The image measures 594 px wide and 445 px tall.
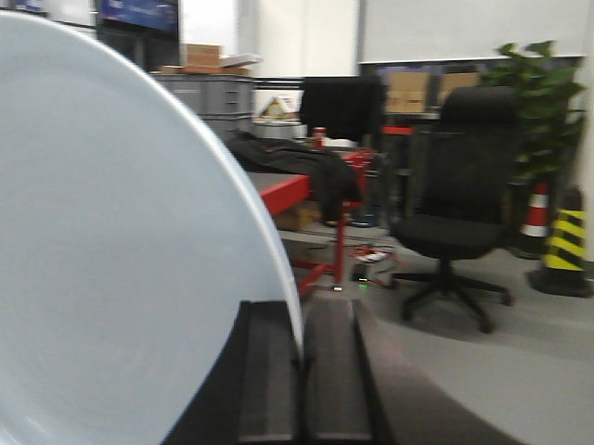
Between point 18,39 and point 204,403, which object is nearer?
point 204,403

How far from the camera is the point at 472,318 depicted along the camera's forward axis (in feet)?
7.308

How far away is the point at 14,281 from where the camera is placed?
0.528 ft

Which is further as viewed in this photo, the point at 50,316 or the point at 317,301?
the point at 50,316

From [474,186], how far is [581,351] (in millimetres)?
908

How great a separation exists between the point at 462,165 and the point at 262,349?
2.545 meters

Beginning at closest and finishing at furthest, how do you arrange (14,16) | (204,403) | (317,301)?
(204,403), (317,301), (14,16)

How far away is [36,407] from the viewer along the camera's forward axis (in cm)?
16.1

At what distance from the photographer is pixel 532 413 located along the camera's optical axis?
1611 millimetres

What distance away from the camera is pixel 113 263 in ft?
0.489

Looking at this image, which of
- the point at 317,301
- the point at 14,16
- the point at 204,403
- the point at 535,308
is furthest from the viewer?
the point at 535,308

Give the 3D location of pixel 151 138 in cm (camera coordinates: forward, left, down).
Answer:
(13.0, 4.1, -1.9)

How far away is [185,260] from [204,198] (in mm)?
23

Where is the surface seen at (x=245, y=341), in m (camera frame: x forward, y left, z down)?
(0.097, 0.011, 0.029)

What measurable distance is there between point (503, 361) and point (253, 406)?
2.101m

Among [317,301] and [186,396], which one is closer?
[317,301]

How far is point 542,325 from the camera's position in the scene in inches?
85.52

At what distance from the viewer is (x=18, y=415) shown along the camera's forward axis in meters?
0.162

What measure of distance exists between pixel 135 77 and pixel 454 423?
0.109m

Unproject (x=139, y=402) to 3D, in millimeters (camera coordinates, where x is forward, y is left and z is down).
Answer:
(150, 52, 64)

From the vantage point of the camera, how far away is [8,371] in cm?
17.6

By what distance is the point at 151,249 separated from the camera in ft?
0.467

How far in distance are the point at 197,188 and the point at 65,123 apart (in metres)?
0.051
